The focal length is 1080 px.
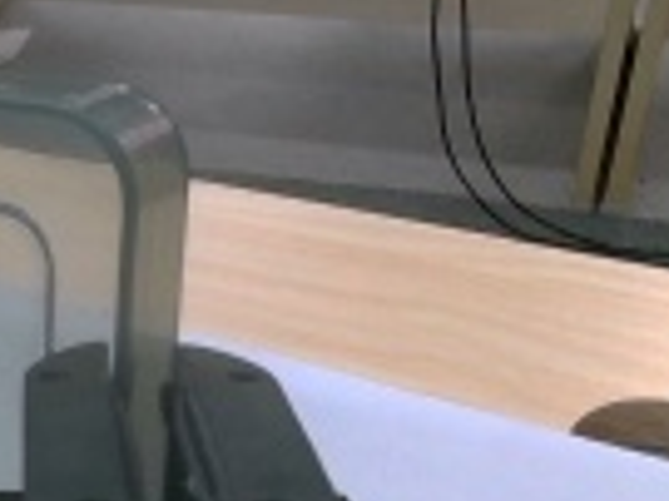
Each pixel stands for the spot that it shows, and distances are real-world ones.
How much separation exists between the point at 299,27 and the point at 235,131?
0.23 meters

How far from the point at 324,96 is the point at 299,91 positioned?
0.120 ft

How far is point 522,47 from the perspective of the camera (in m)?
1.46

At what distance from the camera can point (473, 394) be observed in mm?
327

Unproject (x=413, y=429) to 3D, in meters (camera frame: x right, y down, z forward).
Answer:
(0.019, 0.045, 0.282)

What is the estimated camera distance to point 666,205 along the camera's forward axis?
162.6 cm

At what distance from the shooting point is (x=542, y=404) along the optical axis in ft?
1.06

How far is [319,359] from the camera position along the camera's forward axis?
337 millimetres

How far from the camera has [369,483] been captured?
0.872 feet

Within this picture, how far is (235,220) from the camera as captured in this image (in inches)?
15.54

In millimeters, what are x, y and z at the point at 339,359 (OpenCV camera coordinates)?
(1, 33, 337)

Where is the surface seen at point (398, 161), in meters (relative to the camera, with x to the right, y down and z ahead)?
(0.081, -0.122, 1.610)

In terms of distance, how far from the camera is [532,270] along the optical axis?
373 millimetres

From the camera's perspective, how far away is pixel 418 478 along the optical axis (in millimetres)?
269
